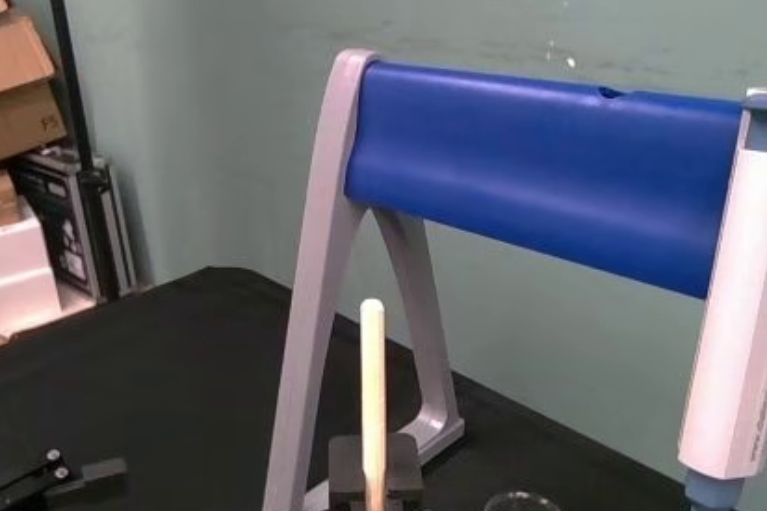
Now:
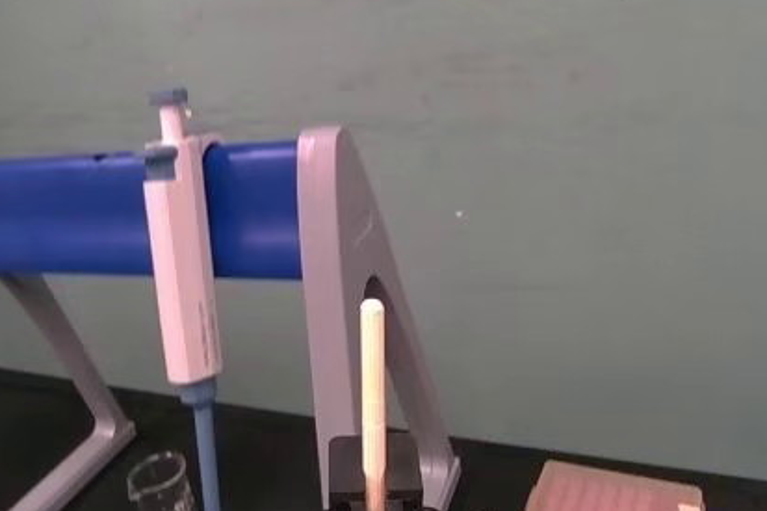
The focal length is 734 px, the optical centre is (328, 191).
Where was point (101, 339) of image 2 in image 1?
[388, 285]
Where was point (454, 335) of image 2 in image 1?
out of view
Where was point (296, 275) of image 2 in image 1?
out of view
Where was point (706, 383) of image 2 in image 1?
out of view
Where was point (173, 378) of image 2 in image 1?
[690, 462]
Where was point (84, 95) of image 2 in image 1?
[448, 20]
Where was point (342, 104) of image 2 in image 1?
out of view
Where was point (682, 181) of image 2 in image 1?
out of view
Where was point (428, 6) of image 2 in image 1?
out of view
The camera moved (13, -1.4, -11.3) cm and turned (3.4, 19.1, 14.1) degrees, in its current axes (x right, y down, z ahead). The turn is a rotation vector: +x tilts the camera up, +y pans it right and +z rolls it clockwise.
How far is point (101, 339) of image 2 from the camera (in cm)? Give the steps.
Match in image 1: (388, 285)
Lens distortion: small
Without the rotation = (388, 285) rotated by (-3.4, -19.1, -14.1) degrees = (169, 345)
Disparity in x = 169 - 101 = 68 px
Pixels from centre = 169 - 328 = -159 px
Depth = (focal length * move right - pixels from centre * move ahead) / disparity = (734 * 13 - (-159) * (-11.3)) / 68 = (9542 - 1796.7) / 68 = 7745.3 / 68 = 113.9 cm
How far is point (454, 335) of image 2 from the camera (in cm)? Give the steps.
Match in image 1: out of view, so can't triangulate
Depth by eye: about 84.2 cm
